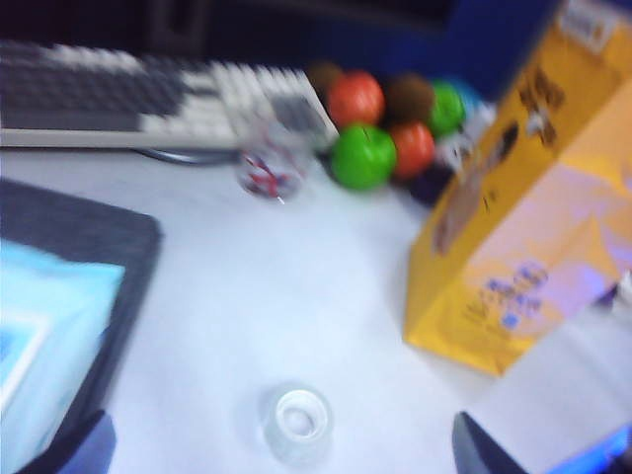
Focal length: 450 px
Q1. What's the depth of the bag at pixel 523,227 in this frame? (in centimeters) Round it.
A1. Around 31 centimeters.

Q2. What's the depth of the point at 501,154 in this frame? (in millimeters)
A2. Around 352 millimeters.

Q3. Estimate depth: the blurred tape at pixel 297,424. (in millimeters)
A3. Around 319 millimeters.

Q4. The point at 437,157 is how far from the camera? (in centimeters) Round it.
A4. About 60 centimeters from the camera.

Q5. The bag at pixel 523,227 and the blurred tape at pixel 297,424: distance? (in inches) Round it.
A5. About 8 inches apart.

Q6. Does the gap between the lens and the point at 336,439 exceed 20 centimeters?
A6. yes

